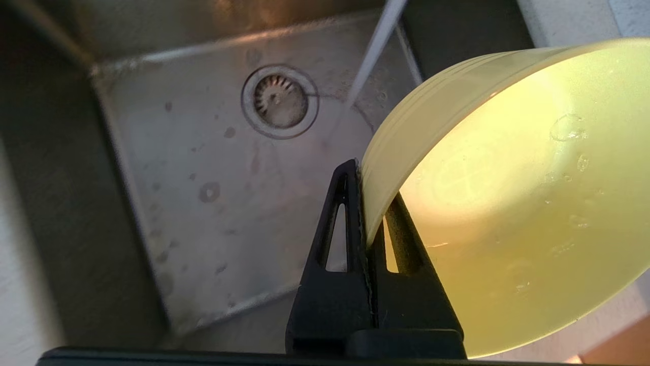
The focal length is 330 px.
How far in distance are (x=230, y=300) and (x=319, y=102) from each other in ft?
1.064

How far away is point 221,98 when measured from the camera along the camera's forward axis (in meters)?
0.507

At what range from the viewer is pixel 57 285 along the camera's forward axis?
0.242 m

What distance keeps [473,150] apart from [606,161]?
0.165 ft

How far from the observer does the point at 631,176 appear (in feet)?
0.428

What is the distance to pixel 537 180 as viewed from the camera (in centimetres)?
15.6

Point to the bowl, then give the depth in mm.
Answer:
(513,203), 162 mm

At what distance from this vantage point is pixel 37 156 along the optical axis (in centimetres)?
27.8

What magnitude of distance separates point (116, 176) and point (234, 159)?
0.510 feet

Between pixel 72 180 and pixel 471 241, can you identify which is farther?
pixel 72 180

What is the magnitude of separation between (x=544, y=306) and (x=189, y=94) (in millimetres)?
500

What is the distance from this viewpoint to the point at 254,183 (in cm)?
49.7

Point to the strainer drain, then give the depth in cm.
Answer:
[279, 100], 52.5 cm

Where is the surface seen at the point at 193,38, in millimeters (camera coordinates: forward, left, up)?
(486, 195, 213)

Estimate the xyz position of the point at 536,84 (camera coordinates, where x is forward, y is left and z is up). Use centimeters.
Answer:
(13.2, -8.3, 4.0)

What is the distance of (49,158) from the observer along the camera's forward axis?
0.967ft

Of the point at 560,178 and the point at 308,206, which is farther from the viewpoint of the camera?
the point at 308,206

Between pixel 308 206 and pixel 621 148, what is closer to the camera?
pixel 621 148

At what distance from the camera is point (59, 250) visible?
0.854 ft
